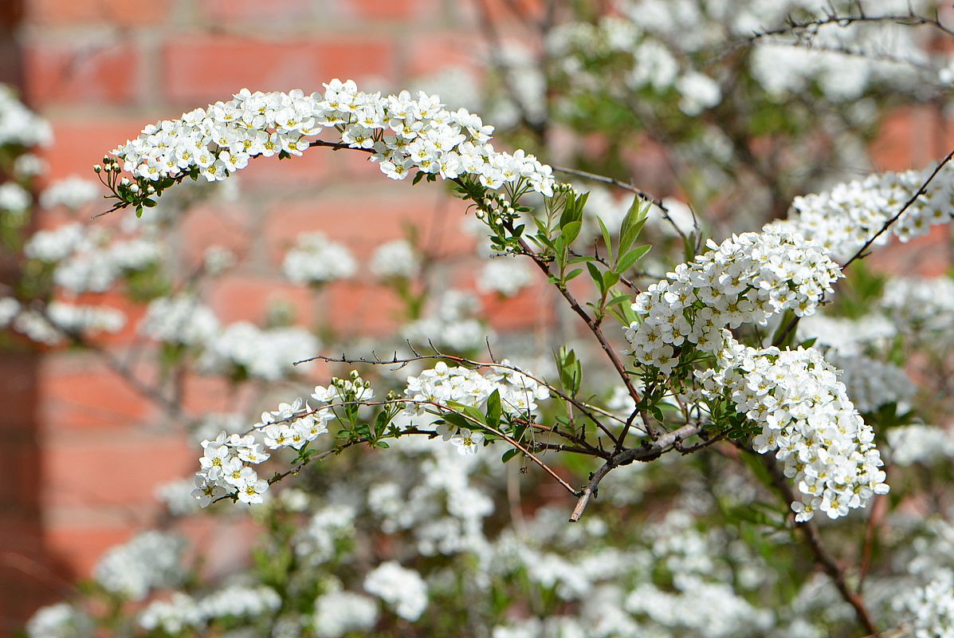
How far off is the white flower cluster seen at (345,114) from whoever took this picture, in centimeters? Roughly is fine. 54 cm
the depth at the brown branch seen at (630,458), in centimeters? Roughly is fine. 51 cm
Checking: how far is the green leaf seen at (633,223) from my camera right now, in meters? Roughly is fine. 0.56 m
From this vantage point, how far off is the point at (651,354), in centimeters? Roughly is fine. 53 cm
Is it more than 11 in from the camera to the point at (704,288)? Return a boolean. True
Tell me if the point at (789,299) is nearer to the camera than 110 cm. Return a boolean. True
